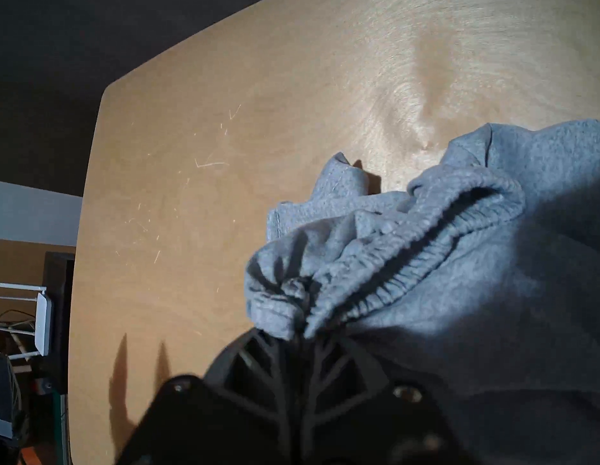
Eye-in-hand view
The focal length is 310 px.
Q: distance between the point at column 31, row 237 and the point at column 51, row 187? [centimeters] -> Approximately 23.5 centimeters
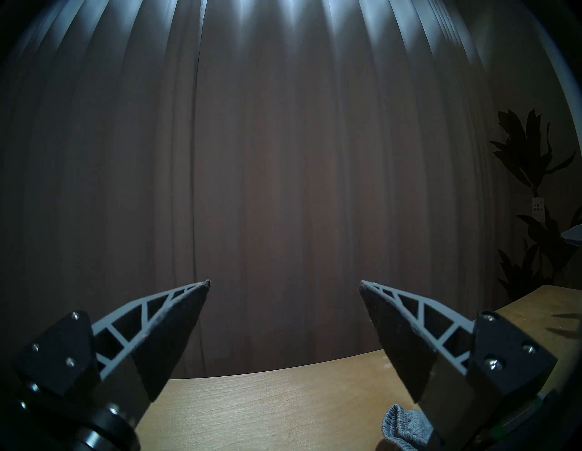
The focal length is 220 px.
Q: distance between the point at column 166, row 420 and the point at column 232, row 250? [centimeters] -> Approximately 64.5 centimeters
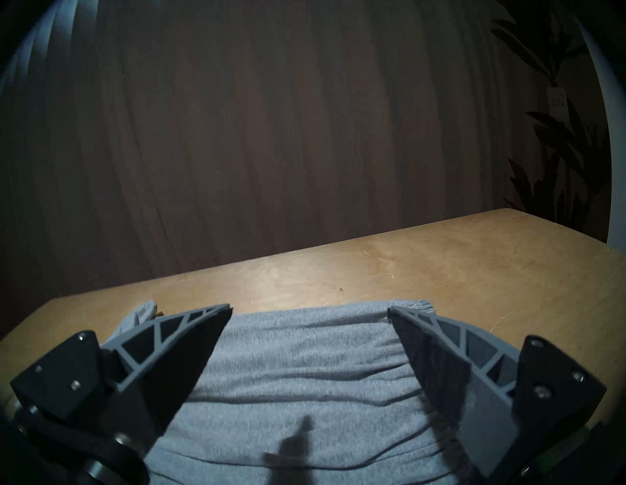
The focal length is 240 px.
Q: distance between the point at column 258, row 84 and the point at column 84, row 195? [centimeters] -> Approximately 95.6 centimeters
